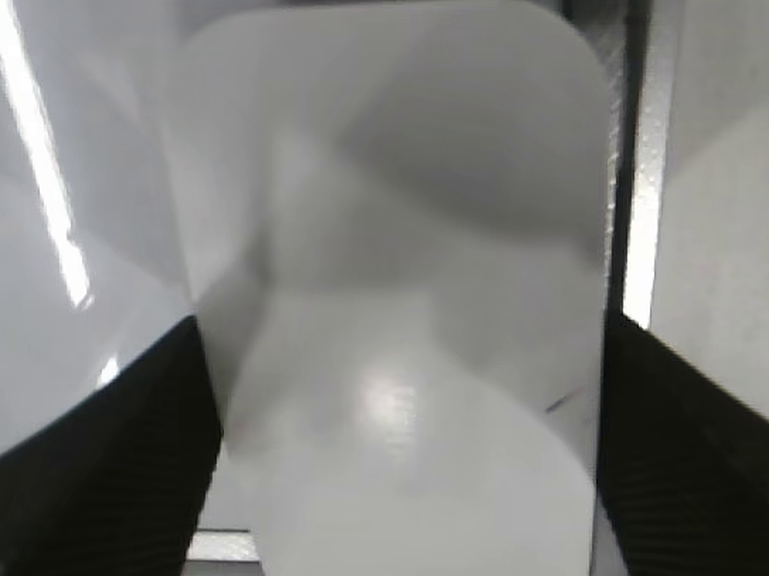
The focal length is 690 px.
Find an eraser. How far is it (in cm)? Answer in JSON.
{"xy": [391, 280], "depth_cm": 9.9}
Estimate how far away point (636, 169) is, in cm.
13.3
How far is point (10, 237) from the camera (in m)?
0.148
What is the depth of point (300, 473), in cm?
11.2
